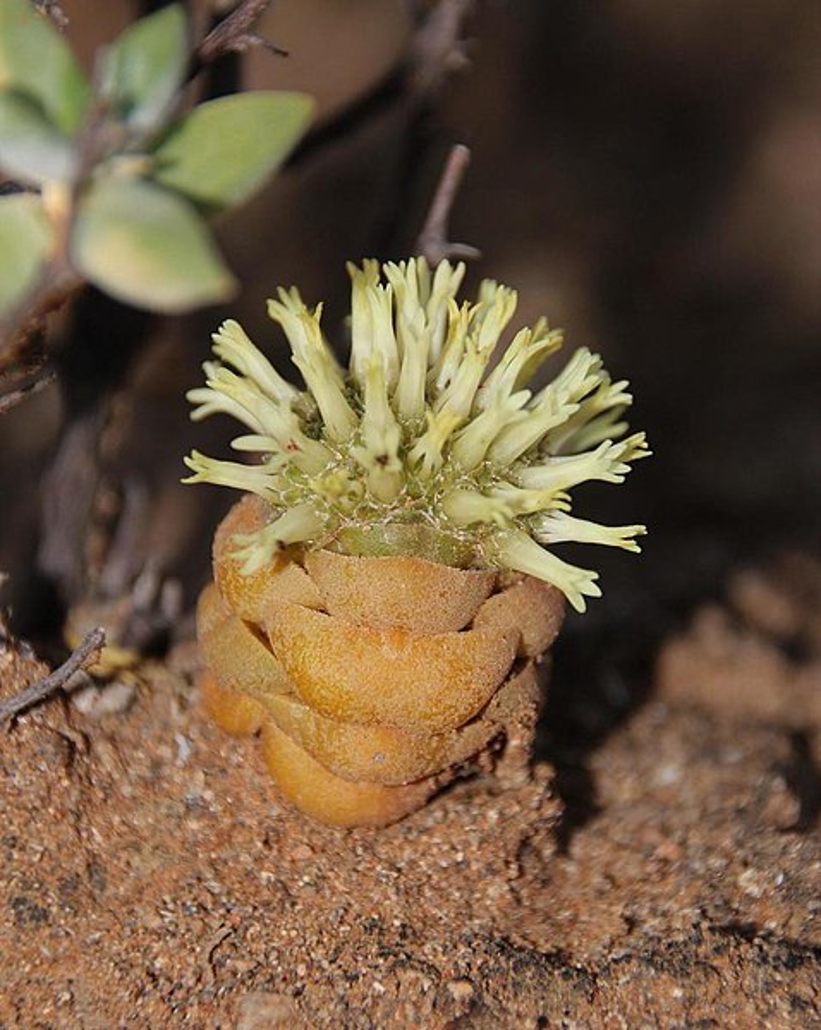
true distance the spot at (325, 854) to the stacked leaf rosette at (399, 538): 3.1 cm.
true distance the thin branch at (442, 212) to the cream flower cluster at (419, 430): 3.4 cm.
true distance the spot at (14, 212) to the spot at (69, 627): 6.5 cm.
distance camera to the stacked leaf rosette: 15.7 cm.
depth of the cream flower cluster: 15.9 cm.
